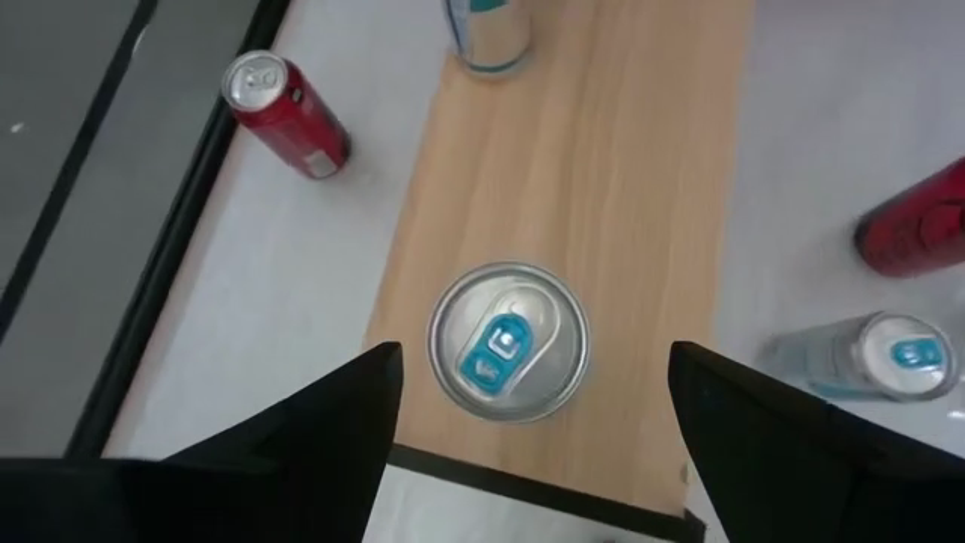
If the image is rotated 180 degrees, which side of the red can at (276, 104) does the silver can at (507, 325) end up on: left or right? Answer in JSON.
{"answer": "left"}
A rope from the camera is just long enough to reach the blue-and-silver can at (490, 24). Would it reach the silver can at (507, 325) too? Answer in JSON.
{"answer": "yes"}
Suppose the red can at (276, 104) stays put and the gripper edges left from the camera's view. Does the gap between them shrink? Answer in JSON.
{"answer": "yes"}
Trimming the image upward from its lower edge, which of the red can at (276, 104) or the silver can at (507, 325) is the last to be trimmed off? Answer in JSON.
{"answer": "the red can"}
